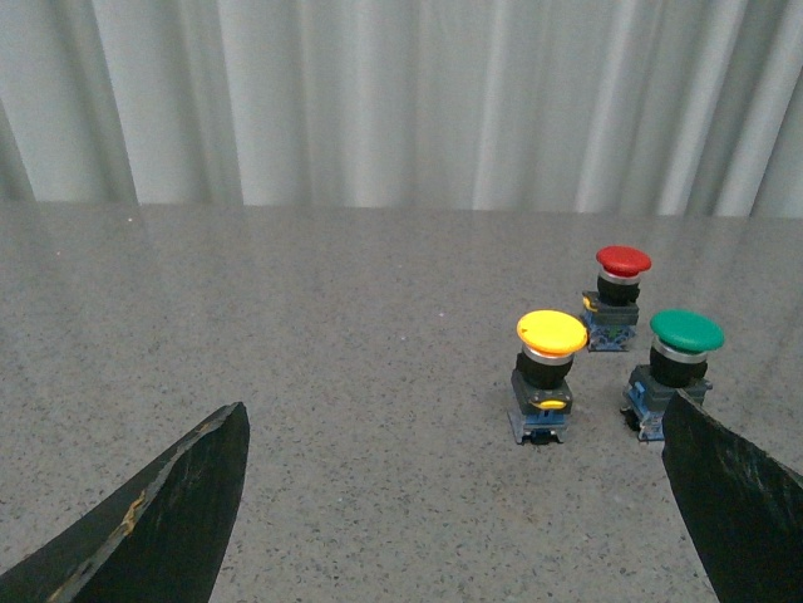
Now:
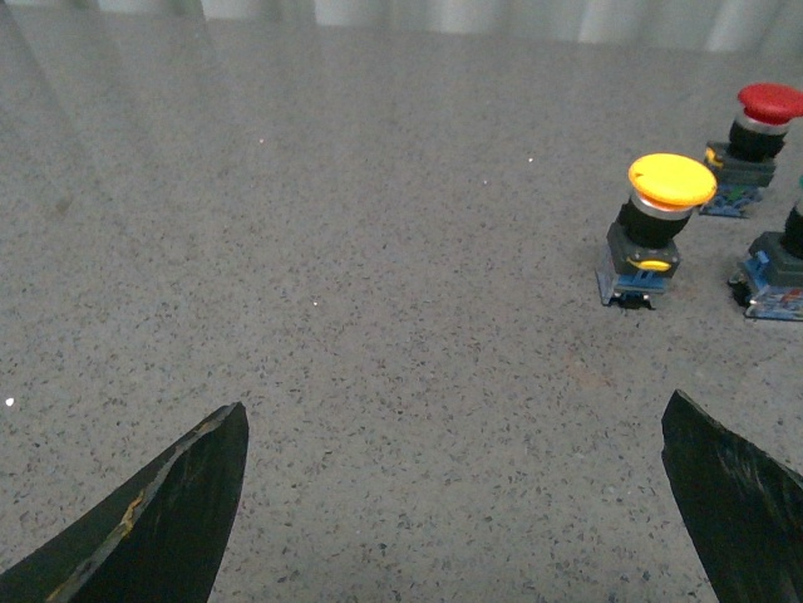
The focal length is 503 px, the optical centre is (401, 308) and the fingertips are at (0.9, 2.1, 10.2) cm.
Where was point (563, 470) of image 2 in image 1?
out of view
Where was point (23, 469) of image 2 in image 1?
out of view
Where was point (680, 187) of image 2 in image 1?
[559, 338]
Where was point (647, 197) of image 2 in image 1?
[535, 348]
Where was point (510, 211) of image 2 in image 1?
[427, 364]
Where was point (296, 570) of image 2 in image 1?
out of view
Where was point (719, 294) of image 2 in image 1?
[615, 422]
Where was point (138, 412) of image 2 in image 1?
out of view
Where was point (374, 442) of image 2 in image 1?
out of view
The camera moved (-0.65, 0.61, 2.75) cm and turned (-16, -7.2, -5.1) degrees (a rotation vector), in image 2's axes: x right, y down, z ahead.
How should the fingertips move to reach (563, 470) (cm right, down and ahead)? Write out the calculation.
In image 1: out of view, so can't triangulate
Depth ≈ 20.6 cm
Right of the camera = (x - centre x) × depth / focal length = (563 - 401) × 20.6 / 503 = 6.6 cm
Down from the camera = (y - centre y) × depth / focal length = (470 - 308) × 20.6 / 503 = 6.6 cm
From the fingertips = (right, down, depth) - fingertips = (6.6, 6.6, 20.6) - (0.9, 2.1, 10.2) = (5.7, 4.5, 10.4) cm
Between the fingers? no
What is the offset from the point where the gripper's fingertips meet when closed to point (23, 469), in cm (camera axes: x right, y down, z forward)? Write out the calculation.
In image 1: out of view, so can't triangulate
Depth ≈ 20.7 cm
Right of the camera ≈ -15.8 cm
Down from the camera ≈ 6.7 cm
From the fingertips = (right, down, depth) - fingertips = (-15.8, 6.7, 20.7) - (0.9, 2.1, 10.2) = (-16.7, 4.6, 10.5) cm
Between the fingers? no
